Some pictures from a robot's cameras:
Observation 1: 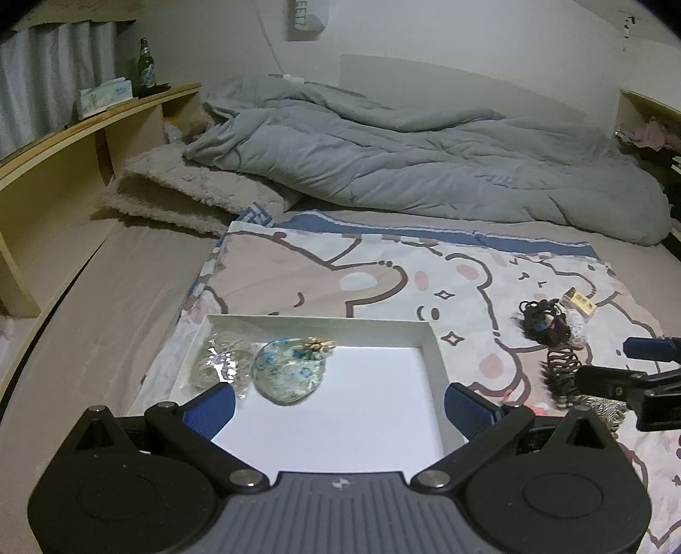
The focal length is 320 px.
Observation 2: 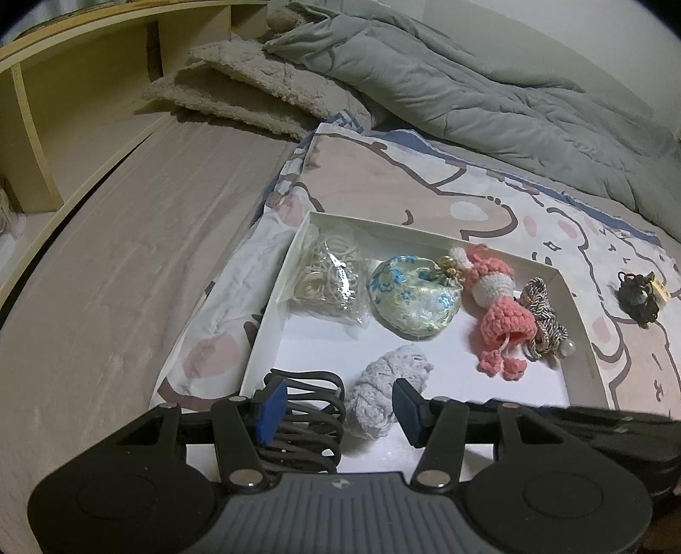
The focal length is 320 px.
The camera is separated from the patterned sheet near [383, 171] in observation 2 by 46 cm.
